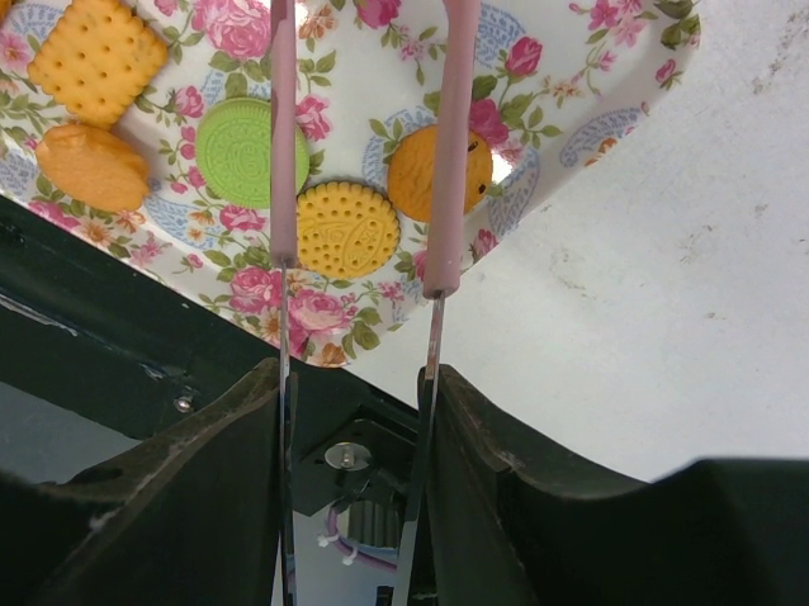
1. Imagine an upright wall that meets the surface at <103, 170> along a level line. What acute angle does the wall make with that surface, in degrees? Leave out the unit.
71
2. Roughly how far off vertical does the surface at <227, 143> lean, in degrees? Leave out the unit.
89
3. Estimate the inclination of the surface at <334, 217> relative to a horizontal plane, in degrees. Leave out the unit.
1
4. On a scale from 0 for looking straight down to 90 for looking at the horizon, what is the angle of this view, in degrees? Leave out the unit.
40
